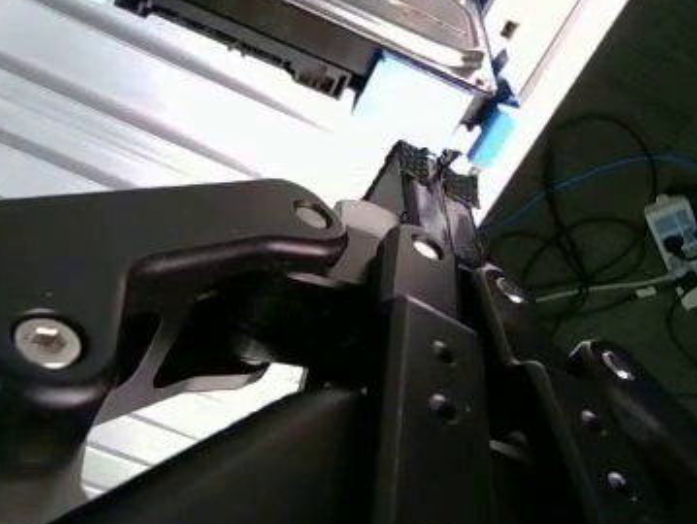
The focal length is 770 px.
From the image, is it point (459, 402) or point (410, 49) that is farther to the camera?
point (410, 49)

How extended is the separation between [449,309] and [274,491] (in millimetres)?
47

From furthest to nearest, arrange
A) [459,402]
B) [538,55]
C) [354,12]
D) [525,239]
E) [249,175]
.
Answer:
[525,239] → [249,175] → [538,55] → [354,12] → [459,402]

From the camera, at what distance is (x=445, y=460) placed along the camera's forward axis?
77 mm

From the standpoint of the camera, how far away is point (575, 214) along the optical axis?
50.48 inches

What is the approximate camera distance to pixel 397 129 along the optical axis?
0.202 meters

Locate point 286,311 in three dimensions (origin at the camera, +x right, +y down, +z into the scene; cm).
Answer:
(-0.9, 0.7, 11.0)

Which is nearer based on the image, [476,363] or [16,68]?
[476,363]

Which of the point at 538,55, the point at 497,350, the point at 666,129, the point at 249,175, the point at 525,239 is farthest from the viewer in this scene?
the point at 525,239

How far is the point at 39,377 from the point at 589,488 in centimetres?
5.6

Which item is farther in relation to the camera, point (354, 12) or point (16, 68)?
point (16, 68)

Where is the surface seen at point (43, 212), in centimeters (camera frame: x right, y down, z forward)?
(-3.4, -0.6, 8.7)

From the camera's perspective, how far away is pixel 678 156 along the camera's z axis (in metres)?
1.206

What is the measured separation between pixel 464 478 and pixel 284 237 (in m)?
0.043

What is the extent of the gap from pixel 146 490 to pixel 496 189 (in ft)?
1.096

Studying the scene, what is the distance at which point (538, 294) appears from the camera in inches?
54.33

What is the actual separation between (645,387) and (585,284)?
4.265ft

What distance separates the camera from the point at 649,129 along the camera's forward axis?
46.74 inches

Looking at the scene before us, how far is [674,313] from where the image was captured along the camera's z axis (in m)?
1.375

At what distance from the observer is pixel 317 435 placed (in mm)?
82

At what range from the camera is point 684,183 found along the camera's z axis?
1233 mm

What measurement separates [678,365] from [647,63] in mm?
614

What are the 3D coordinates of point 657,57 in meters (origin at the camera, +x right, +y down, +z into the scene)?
(0.463, -0.307, 1.125)
